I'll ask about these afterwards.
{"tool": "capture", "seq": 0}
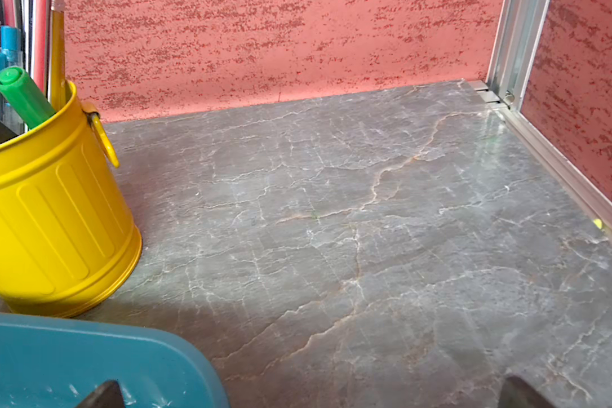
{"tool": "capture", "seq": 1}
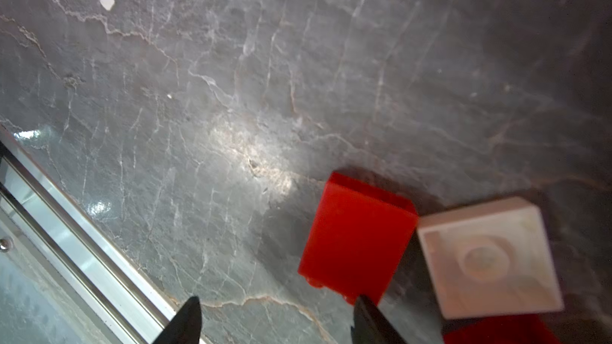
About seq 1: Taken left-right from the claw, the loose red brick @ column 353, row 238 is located 3 centimetres right.
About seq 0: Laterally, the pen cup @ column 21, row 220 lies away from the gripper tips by 15 centimetres left.
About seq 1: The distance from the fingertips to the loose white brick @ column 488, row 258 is 7 centimetres.
